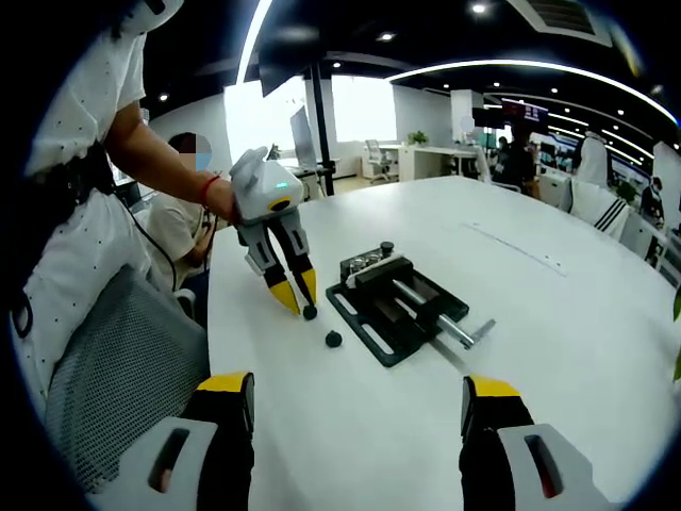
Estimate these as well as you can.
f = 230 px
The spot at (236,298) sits 13.0 inches from the camera.
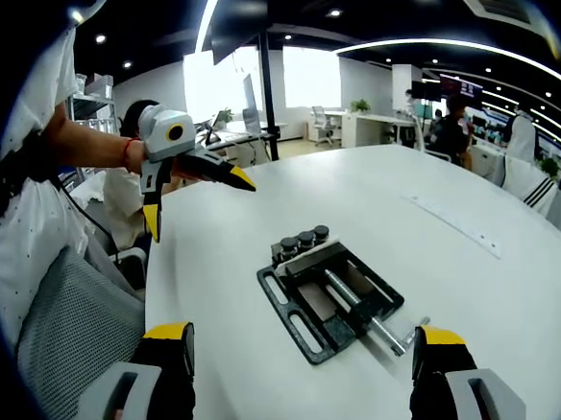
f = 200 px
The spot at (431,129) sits 67.4 inches from the camera.
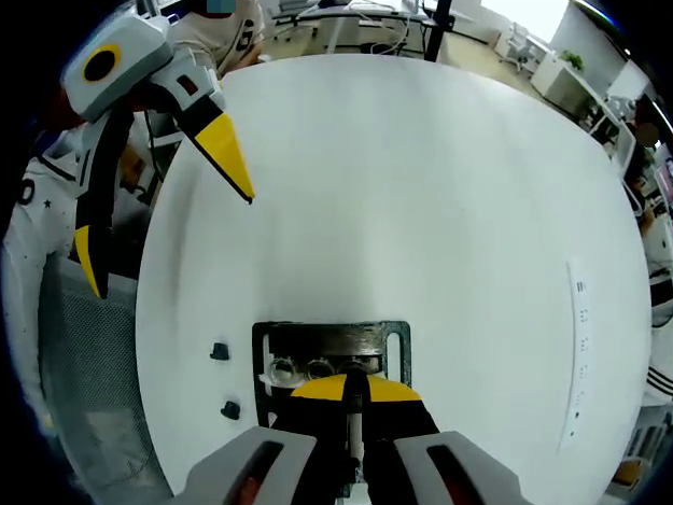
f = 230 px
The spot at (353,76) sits 12.1 inches from the camera.
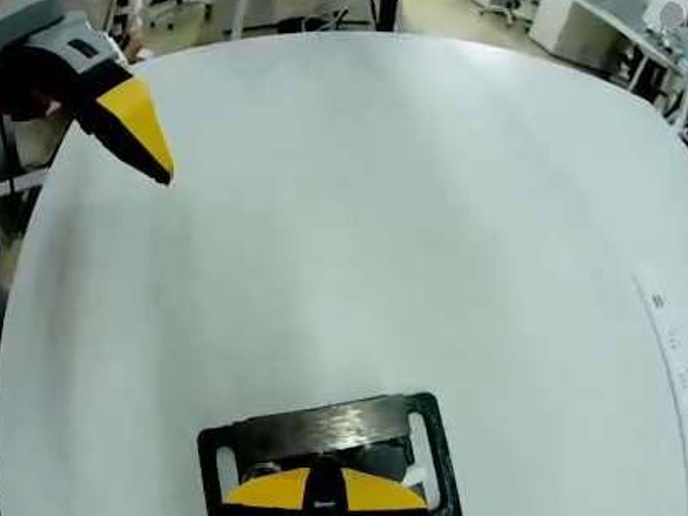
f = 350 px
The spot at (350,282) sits 9.2 inches from the camera.
